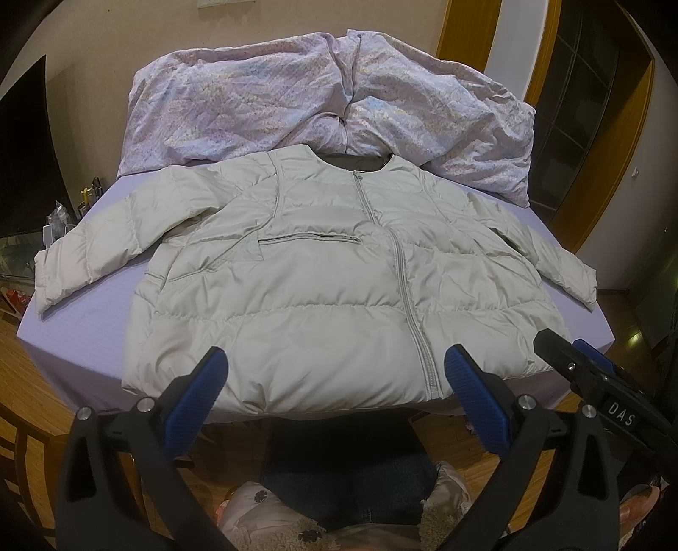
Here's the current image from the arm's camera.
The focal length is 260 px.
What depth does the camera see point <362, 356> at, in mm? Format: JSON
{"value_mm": 218}
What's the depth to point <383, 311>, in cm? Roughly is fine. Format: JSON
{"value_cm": 28}
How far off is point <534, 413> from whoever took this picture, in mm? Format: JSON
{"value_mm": 55}
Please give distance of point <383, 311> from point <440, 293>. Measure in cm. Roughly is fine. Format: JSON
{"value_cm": 9}
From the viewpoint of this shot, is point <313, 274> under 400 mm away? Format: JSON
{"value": true}
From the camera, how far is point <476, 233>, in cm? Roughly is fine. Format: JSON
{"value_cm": 41}
